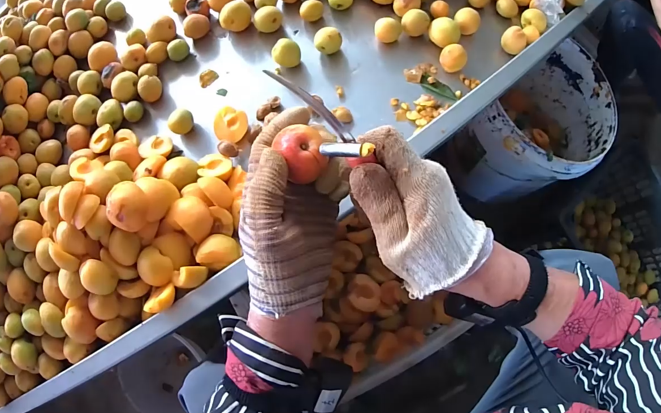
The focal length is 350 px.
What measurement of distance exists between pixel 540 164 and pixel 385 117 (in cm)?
29.5

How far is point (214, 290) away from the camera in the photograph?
37.1 centimetres

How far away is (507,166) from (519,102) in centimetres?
26.4

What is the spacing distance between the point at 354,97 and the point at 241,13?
0.753ft

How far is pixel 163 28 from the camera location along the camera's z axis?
476 mm

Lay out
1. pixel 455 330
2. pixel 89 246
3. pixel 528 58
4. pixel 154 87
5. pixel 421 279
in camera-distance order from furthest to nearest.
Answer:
pixel 455 330 → pixel 154 87 → pixel 528 58 → pixel 89 246 → pixel 421 279

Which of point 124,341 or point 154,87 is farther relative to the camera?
point 154,87

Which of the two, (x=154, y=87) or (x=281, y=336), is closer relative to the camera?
(x=281, y=336)

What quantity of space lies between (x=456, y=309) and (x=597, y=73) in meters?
0.626

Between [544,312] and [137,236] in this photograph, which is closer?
[544,312]

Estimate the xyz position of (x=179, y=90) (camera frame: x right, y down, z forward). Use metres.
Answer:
(-0.243, -0.183, 0.500)

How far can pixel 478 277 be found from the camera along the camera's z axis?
0.246 metres

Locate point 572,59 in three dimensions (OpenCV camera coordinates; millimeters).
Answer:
(542, -301, 577)

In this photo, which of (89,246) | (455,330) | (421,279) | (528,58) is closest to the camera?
(421,279)

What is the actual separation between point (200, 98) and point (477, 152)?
53.2cm

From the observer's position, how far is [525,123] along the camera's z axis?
67.7 centimetres

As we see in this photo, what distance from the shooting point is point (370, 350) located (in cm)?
55.2

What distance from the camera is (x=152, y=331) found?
0.353 metres

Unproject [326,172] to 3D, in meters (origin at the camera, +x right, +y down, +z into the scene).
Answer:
(-0.003, -0.026, 0.268)

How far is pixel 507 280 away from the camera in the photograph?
0.801ft

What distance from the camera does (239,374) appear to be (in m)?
0.252

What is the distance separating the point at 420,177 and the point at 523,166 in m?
0.430

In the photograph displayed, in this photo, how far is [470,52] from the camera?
1.626ft
